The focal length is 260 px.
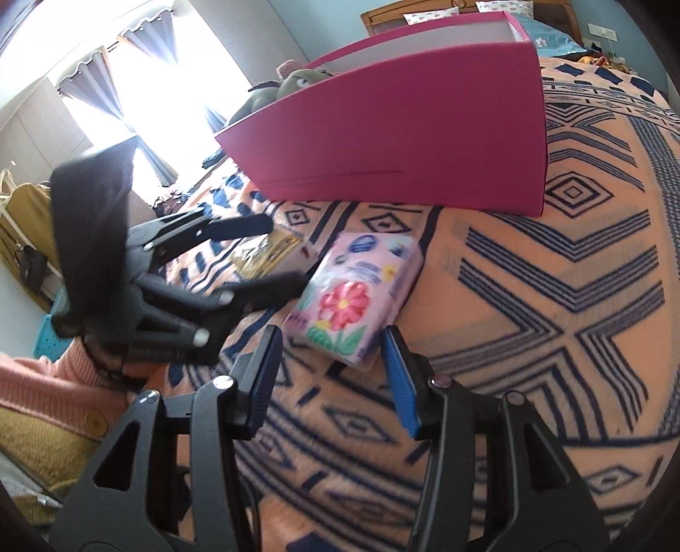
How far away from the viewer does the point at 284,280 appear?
0.140 metres

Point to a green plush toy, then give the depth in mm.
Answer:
(298, 81), 193 mm

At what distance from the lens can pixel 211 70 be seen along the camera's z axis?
1.811 meters

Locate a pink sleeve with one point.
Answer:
[43, 382]

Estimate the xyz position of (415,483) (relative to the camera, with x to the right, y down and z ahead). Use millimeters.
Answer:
(36, 92, 77)

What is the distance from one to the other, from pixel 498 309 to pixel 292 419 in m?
0.122

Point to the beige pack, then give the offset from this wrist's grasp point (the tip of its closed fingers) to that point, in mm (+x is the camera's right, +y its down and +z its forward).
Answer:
(264, 251), offset (-51, -48, 65)

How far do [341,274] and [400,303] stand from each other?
0.034m

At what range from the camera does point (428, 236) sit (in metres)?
0.157

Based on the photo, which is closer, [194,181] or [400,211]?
[400,211]

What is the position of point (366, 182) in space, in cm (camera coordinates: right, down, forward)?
(2.7, -6.2, 18.5)

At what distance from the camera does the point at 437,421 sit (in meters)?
0.060

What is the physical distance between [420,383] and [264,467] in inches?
4.07

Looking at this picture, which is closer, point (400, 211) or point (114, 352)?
point (114, 352)

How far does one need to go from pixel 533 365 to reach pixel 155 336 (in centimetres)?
17.4

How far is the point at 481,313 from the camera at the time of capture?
11.3cm

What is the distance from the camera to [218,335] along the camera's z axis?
0.112m

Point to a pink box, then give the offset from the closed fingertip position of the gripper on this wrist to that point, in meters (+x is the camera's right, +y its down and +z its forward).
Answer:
(404, 140), offset (0.041, -0.107, 0.002)

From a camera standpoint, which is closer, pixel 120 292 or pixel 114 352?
pixel 114 352

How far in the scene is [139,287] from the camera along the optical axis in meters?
0.120

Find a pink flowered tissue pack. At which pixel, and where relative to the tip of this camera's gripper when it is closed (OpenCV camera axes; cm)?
(353,293), offset (1.0, -2.3, -0.3)

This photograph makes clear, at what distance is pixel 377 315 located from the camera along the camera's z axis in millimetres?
118
